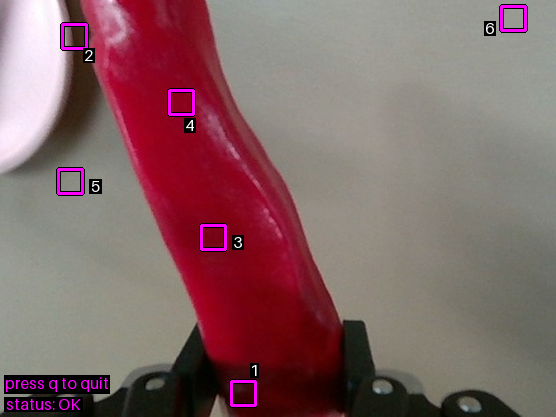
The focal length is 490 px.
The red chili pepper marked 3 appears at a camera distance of 115 millimetres.
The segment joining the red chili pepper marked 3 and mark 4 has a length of 32 millimetres.
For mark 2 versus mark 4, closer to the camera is mark 4.
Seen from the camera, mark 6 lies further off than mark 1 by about 111 millimetres.
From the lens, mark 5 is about 374 millimetres away.
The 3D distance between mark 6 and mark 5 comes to 317 millimetres.
